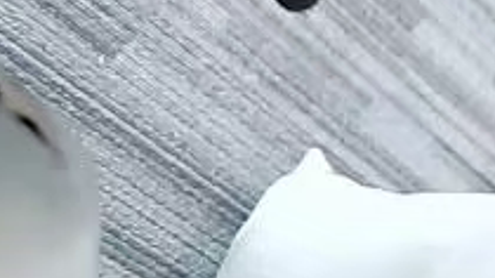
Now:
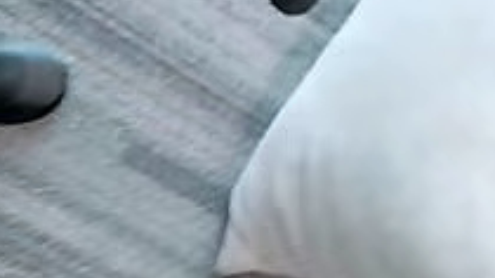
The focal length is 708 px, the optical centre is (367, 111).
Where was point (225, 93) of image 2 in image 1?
[202, 179]
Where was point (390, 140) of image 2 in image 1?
out of view
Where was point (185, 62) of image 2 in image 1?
[164, 146]
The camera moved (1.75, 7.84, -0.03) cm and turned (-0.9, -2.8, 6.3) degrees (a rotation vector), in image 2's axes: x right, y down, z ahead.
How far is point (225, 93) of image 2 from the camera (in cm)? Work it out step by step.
Same point in image 1: (202, 179)
Lens distortion: small
With the camera's turn undone = (202, 179) rotated by (0.9, 2.8, -6.3) degrees = (246, 183)
Disparity in y = 183 - 93 = 90 px
Pixels from centre = 183 - 111 = 72 px
Depth = (focal length * move down - pixels from centre * move ahead) / disparity = (708 * 7.84 - 72 * (-0.03)) / 90 = (5550.72 - (-2.16)) / 90 = 5552.88 / 90 = 61.7 cm
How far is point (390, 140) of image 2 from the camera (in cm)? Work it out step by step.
Same point in image 1: out of view, so can't triangulate
Depth by eye ≈ 44.4 cm
